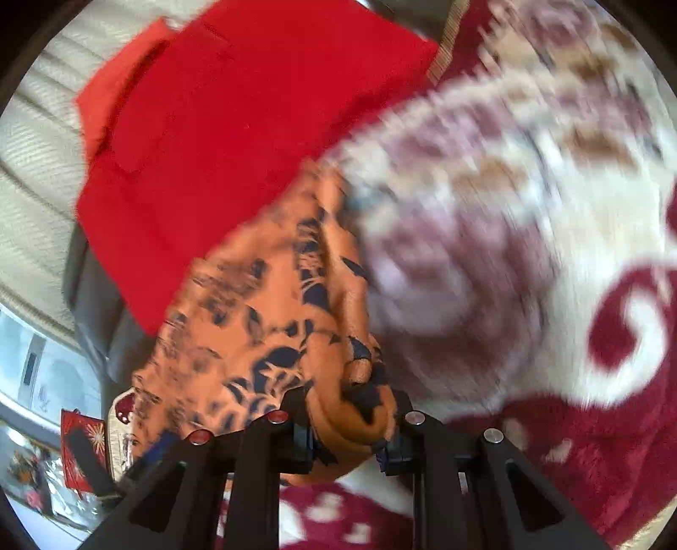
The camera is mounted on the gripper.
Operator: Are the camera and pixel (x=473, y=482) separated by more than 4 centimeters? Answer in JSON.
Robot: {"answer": true}
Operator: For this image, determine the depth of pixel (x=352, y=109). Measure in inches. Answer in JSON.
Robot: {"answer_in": 11.8}
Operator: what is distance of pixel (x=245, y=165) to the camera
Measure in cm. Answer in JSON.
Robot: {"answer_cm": 35.2}
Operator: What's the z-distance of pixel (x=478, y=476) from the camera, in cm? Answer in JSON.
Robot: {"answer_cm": 5.7}
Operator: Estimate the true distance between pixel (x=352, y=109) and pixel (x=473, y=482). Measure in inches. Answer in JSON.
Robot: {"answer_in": 15.8}
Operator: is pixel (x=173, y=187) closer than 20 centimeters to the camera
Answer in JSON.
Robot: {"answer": false}
